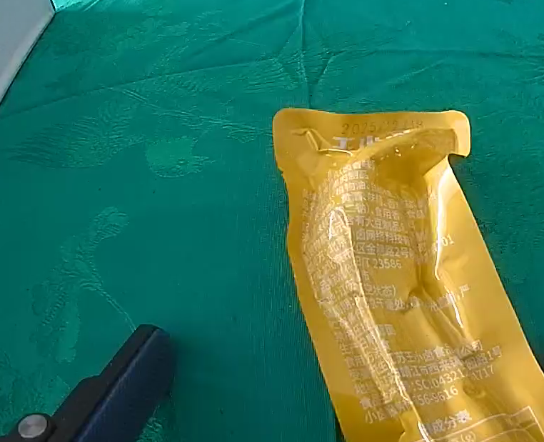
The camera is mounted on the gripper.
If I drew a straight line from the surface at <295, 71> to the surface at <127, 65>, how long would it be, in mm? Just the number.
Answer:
89
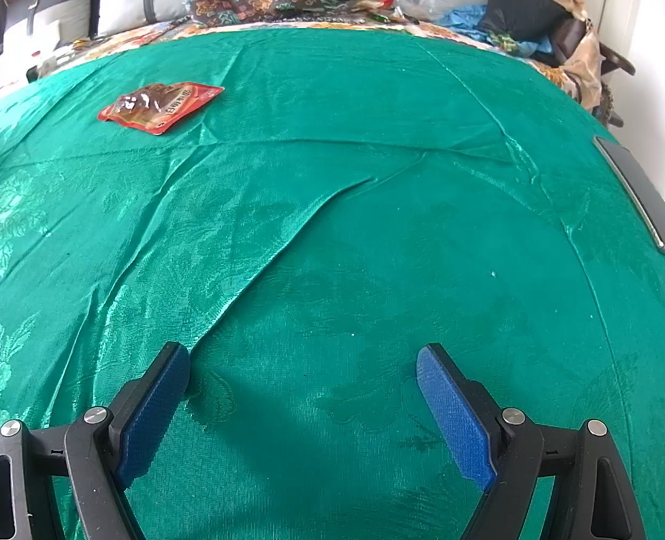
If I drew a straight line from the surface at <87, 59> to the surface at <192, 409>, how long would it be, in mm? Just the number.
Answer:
1070
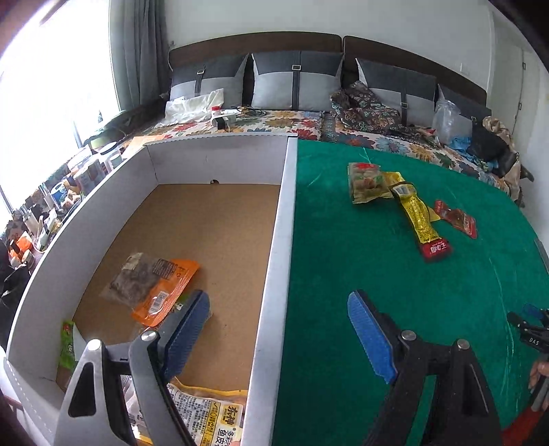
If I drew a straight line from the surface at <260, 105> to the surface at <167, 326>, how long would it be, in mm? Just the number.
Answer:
1337
